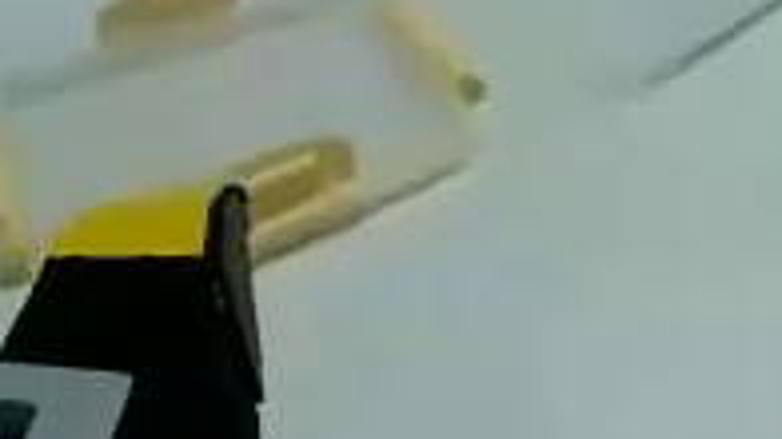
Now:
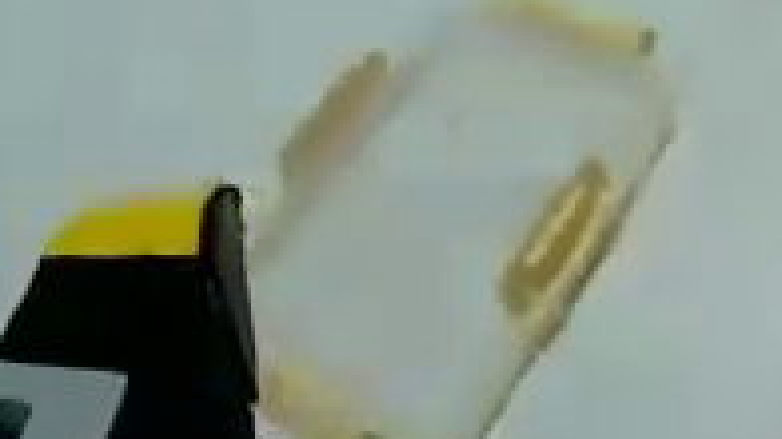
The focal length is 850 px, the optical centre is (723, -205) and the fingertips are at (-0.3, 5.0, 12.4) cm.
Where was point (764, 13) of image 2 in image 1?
[601, 117]
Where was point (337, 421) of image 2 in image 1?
[2, 231]
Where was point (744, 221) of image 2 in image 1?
[466, 273]
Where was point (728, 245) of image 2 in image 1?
[438, 284]
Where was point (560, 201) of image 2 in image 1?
[283, 157]
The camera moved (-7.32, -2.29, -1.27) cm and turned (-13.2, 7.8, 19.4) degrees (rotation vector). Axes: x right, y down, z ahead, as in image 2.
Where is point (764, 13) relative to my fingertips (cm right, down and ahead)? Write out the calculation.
In image 1: (601, 117)
Lens distortion: noticeable, but triangulation still works here
Without the rotation = (601, 117) rotated by (13.2, -7.8, -19.4) degrees = (572, -45)
Parallax in x = 572 − 764 = -192 px
Pixels from centre = 572 − 723 = -151 px
Depth = (focal length × move right − pixels from centre × move ahead) ÷ parallax = (850 × (-7.32) − (-151) × (-1.27)) ÷ (-192) = (-6222 − 191.77) ÷ (-192) = -6413.77 ÷ (-192) = 33.4 cm
Right of the camera ≈ 1.6 cm
Down from the camera ≈ 8.8 cm
Offset = (right, down, depth) − fingertips = (1.6, 8.8, 33.4) − (-0.3, 5.0, 12.4) = (1.9, 3.8, 21.0) cm
Between the fingers? no
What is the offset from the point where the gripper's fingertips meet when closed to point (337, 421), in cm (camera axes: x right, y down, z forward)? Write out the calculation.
In image 1: (2, 231)
Lens distortion: too large to triangulate
Depth ≈ 18.8 cm
Right of the camera ≈ -11.9 cm
Down from the camera ≈ 19.3 cm
Offset = (right, down, depth) − fingertips = (-11.9, 19.3, 18.8) − (-0.3, 5.0, 12.4) = (-11.6, 14.3, 6.4) cm
Between the fingers? no
